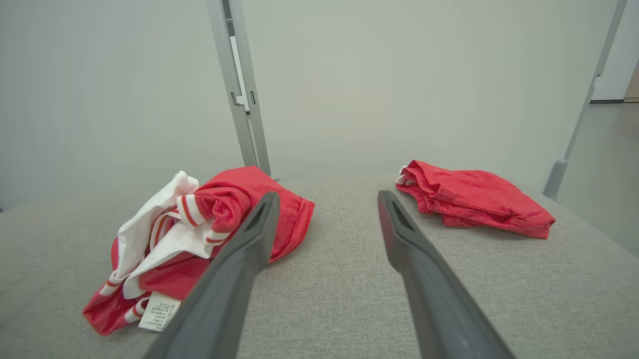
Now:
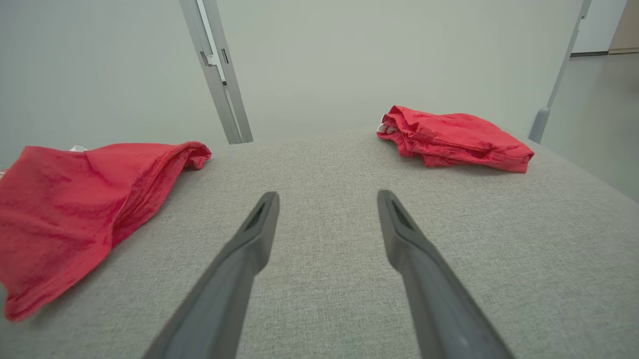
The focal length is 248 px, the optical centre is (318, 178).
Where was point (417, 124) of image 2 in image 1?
[438, 186]
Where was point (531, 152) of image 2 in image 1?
[552, 219]
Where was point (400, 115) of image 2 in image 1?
[420, 172]
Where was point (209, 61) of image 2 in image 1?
[238, 100]
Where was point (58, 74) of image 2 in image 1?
[96, 103]
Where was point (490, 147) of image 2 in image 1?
[511, 213]
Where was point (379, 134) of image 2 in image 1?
[398, 186]
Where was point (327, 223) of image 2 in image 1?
[347, 282]
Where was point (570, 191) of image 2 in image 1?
[593, 263]
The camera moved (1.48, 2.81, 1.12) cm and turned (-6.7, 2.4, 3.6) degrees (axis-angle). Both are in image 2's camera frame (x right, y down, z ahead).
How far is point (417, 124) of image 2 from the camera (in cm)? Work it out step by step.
Match in image 1: (438, 186)
Lens distortion: small
Corrected for the turn = (438, 186) rotated by (6.7, -2.4, -3.6) degrees = (425, 150)
Disparity in y = 150 - 124 = 26 px
Pixels from centre = 150 - 178 = -28 px
Depth = (focal length × move down - pixels from centre × move ahead) / disparity = (248 × 2.81 - (-28) × 1.12) / 26 = (696.88 - (-31.36)) / 26 = 728.24 / 26 = 28.0 cm
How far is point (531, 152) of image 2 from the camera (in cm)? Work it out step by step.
Match in image 1: (552, 219)
Lens distortion: too large to triangulate
Depth ≈ 28.3 cm
